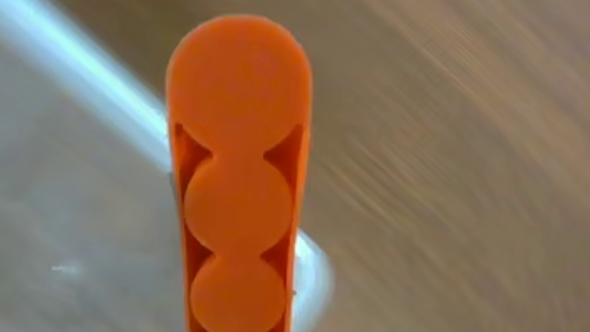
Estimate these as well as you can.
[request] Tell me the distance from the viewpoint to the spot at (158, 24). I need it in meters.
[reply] about 0.328 meters
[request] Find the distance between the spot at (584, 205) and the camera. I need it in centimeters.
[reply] about 37.4 centimeters
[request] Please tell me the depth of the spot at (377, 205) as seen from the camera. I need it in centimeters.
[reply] about 34.5 centimeters
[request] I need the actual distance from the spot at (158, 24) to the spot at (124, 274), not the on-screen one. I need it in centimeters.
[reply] about 15.1 centimeters
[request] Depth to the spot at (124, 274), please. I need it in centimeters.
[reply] about 30.6 centimeters
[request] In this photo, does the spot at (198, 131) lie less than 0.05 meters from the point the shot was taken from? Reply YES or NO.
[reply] NO
